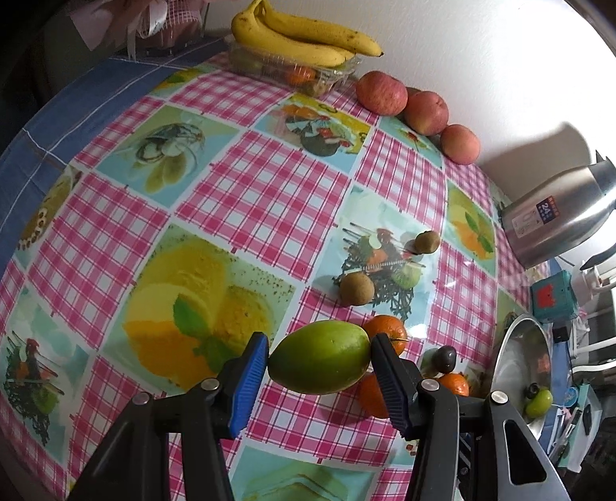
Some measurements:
the steel bowl located at (512,362) camera distance (millimetres): 225
which nearer the checked tablecloth located at (253,199) vs the spot at (246,391): spot at (246,391)
the dark plum located at (446,357) observed depth (millimetres): 177
the green mango located at (319,360)–the dark plum located at (446,357) distance (millimetres): 148
sensor-to-green mango located at (319,360) distance (millimetres): 101
